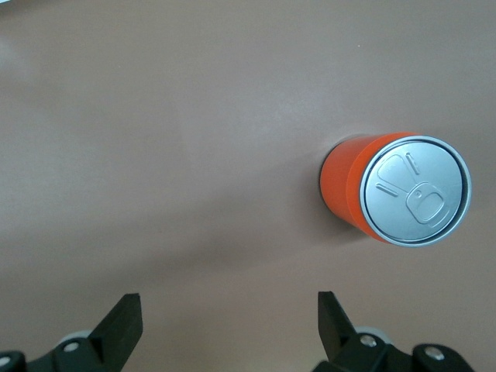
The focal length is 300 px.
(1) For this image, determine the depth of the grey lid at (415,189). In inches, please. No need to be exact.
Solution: 17 in
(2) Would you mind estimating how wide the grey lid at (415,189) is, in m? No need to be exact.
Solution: 0.16 m
